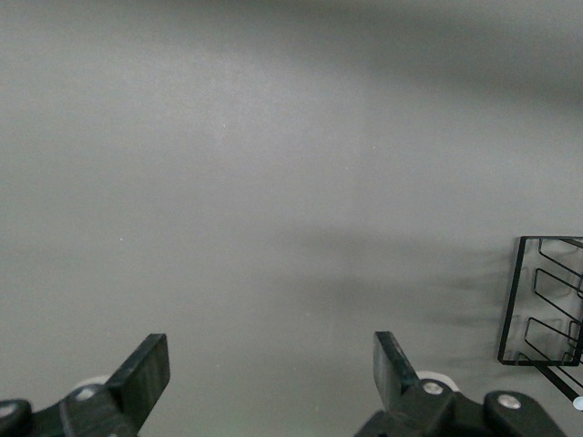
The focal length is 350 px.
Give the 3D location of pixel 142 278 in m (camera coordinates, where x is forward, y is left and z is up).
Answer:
(0.580, 0.250, -0.092)

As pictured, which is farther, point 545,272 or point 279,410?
point 279,410

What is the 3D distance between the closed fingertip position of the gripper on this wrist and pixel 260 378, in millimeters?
505

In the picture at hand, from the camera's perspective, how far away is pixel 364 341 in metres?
0.60

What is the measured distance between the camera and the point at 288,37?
504 mm

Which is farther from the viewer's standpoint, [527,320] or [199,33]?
[527,320]

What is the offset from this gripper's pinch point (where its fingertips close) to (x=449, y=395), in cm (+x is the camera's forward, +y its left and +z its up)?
(-6.2, -5.6, 1.2)

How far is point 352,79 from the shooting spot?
1.691 feet

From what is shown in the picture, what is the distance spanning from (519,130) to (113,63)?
0.61 meters

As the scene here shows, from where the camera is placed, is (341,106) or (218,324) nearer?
(341,106)

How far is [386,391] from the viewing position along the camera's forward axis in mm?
131

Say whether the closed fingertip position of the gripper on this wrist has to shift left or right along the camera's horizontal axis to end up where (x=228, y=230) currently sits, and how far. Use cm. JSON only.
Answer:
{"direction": "left", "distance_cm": 9.5}

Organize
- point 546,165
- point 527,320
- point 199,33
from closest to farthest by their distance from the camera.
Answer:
point 199,33
point 546,165
point 527,320

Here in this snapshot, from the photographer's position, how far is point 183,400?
0.63 metres

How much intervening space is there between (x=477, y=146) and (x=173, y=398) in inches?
26.17

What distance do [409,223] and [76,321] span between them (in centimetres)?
58.0

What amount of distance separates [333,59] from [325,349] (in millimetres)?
465

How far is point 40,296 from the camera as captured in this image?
587mm

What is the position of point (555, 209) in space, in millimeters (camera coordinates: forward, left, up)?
(556, -415, 20)

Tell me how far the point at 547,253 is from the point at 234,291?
51.6 cm

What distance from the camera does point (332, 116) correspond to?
527 mm

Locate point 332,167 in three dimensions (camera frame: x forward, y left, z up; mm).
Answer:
(542, -58, 85)

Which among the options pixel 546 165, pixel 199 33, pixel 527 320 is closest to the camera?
pixel 199 33

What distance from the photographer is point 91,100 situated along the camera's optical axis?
52.1 cm

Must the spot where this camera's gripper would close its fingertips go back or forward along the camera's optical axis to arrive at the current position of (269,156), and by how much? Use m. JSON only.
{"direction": "forward", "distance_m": 0.375}

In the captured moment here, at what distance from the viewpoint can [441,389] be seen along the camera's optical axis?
0.10 metres

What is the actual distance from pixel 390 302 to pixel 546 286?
25.9cm
